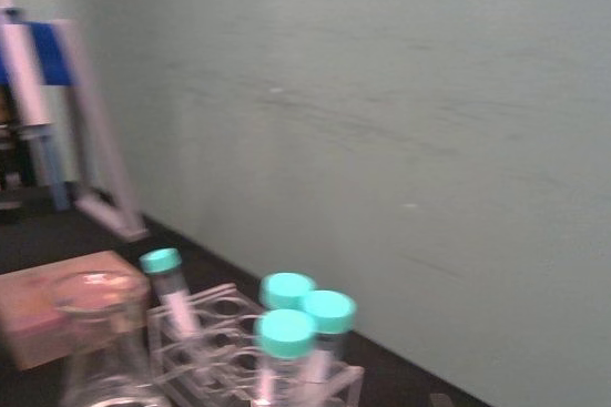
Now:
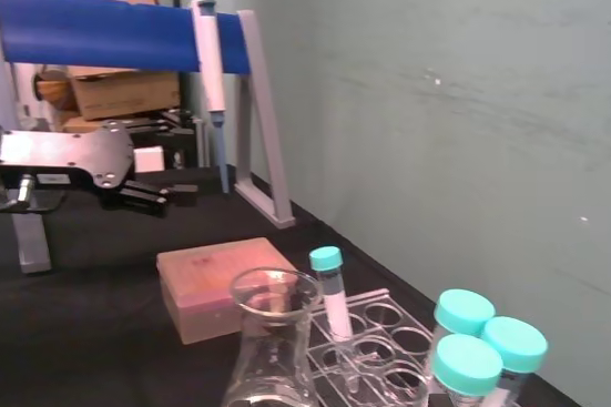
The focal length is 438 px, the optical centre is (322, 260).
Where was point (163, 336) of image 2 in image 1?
out of view
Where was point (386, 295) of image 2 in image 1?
[233, 289]
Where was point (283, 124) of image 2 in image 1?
[131, 137]
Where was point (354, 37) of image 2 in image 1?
[192, 47]
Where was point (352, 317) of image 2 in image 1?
[198, 313]
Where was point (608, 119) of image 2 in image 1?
[415, 118]
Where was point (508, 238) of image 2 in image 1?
[354, 229]
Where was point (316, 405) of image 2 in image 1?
[163, 398]
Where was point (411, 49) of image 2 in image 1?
[248, 59]
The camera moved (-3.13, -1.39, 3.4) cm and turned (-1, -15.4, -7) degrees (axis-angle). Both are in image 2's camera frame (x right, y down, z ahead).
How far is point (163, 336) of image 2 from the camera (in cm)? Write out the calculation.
In image 1: out of view, so can't triangulate
Depth by eye ≈ 39.8 cm
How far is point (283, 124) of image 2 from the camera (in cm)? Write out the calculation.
In image 1: (131, 137)
Lens distortion: small
Without the rotation = (131, 137) rotated by (1, 15.4, 7) degrees = (274, 124)
Shift in x = 274 − 283 = -9 px, too small to triangulate
Depth by eye ≈ 123.5 cm
